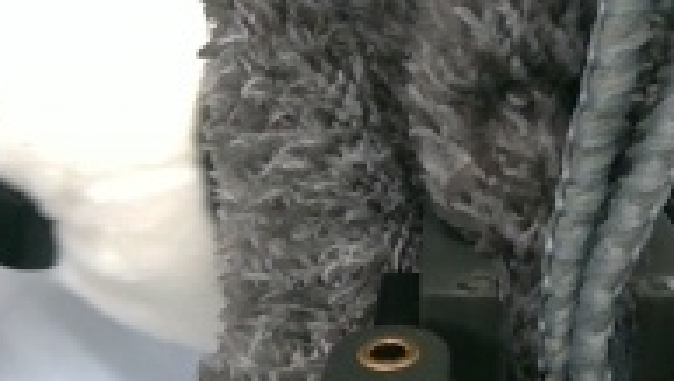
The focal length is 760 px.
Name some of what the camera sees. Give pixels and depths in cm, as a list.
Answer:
- grey knit hat (431, 33): 8.8 cm

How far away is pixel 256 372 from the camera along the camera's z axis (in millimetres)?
117

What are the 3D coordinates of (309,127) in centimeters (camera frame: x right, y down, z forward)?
(-0.3, -0.9, 10.8)

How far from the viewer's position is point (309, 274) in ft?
0.368

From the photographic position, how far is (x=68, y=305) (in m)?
0.322

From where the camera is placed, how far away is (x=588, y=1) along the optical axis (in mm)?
78

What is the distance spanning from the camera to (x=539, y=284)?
8.1 centimetres

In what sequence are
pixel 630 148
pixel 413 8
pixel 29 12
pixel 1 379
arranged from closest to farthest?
1. pixel 630 148
2. pixel 413 8
3. pixel 1 379
4. pixel 29 12

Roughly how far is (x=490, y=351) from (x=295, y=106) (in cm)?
4.8

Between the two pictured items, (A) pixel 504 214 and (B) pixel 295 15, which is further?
(B) pixel 295 15

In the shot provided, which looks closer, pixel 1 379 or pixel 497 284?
pixel 497 284

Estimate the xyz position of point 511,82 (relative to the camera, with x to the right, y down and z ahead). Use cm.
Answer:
(2.0, -1.2, 8.3)

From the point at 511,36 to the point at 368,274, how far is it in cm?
4.0

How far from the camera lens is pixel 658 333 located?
2.80 inches

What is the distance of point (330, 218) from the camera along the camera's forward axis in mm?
109

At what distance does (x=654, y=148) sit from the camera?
0.073 m

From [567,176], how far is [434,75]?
0.021m

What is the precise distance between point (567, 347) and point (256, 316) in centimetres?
5.5
